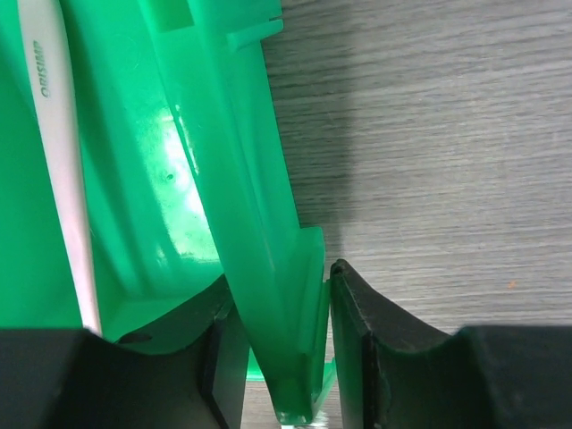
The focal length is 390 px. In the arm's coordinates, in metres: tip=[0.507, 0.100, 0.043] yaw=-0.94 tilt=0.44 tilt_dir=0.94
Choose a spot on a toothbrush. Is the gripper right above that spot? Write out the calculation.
Toothbrush: pixel (36, 42)
Spot straight below the gripper: (290, 266)
Error right in the picture ~ -0.088 m
Error up in the picture ~ 0.079 m
Picture right, in the arm's axes = (cos(yaw), sin(yaw)) = (cos(-0.94), sin(-0.94)) = (0.590, -0.808)
Picture up, in the arm's axes = (-sin(yaw), cos(yaw)) = (0.808, 0.590)
Move = error right * picture right + error up * picture up = -0.088 * (0.590, -0.808) + 0.079 * (0.808, 0.590) = (0.012, 0.118) m
Target = tip + move = (0.507, 0.100) + (0.012, 0.118) = (0.519, 0.218) m
Length of the move = sqrt(0.012**2 + 0.118**2) = 0.119 m
Lined up (within 0.02 m)? 0.119 >= 0.02, so no
